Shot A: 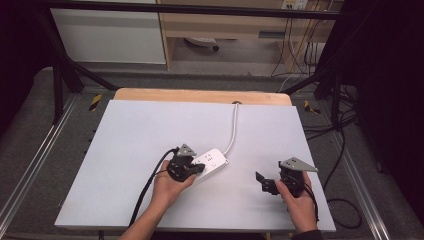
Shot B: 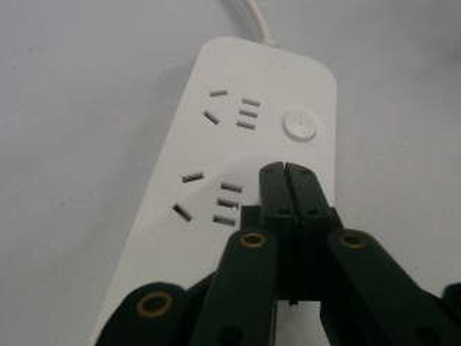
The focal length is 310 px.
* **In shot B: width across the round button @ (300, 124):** 0.014 meters
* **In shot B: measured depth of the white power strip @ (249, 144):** 0.123 meters
